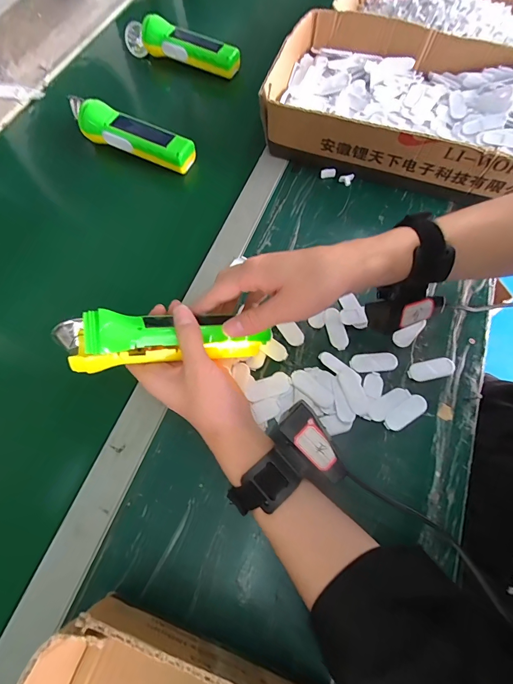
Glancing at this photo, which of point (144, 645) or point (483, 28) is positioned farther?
point (483, 28)

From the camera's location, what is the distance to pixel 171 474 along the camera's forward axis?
0.32 meters

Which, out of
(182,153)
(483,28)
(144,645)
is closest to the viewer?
(144,645)

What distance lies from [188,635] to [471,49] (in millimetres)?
764

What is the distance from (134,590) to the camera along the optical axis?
0.930ft

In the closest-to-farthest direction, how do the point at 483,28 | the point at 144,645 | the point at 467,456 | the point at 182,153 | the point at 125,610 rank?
the point at 144,645, the point at 125,610, the point at 467,456, the point at 182,153, the point at 483,28

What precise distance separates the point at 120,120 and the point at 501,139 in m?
0.52

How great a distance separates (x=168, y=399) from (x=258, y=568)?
0.17 m

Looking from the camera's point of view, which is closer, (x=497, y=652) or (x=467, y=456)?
(x=497, y=652)

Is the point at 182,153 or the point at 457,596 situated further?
the point at 182,153

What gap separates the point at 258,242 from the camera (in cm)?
42.6

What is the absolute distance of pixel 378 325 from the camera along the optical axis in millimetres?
325

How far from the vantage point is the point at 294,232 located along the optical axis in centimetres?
43.2

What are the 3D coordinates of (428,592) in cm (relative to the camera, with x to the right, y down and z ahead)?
(12.7, 18.5, 24.8)

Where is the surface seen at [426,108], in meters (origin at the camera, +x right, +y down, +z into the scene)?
(0.240, -0.328, 0.473)

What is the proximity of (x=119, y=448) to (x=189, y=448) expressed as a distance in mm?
68

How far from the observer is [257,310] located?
278 mm

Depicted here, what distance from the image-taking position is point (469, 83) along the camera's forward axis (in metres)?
0.49

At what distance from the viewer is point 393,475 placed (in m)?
0.32

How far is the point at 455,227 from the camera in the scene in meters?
0.28

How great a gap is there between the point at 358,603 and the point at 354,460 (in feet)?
0.41

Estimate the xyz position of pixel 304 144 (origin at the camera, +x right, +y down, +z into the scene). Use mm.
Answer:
(63, -263, 448)

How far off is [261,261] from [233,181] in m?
0.77
